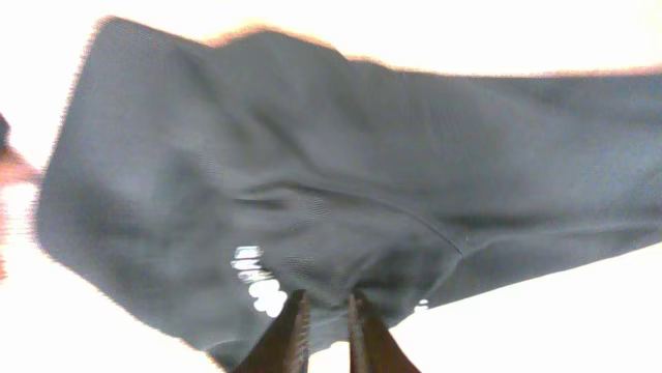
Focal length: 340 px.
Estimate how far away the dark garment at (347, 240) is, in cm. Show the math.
Real span ≈ 18.1 cm
Edge pixels: (337, 339), (367, 62)
Span in pixels = √((367 - 337)² + (339 - 62)²) = 279 px
Depth = focal length · real span / span in pixels = 340 · 18.1 / 279 = 22.1 cm
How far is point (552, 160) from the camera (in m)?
0.259
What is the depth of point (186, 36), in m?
0.171
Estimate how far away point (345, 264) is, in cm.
22.2
